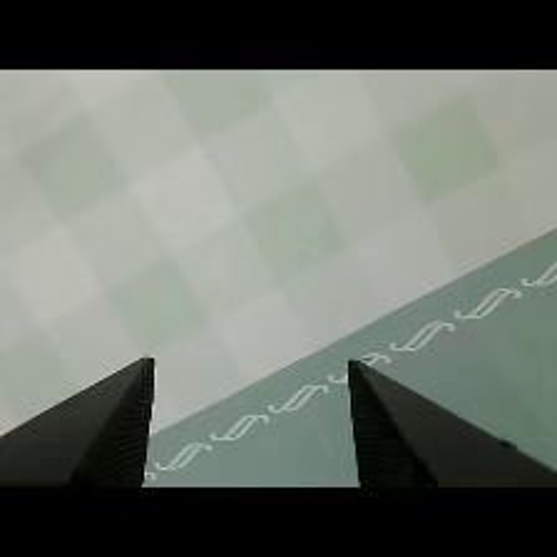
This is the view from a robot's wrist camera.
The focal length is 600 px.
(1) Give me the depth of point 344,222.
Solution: I'd estimate 28.8 cm.
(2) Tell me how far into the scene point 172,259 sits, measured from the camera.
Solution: 29.7 cm.
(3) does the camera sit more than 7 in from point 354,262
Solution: Yes
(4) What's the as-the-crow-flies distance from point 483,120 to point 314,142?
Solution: Roughly 7.8 cm in a straight line.
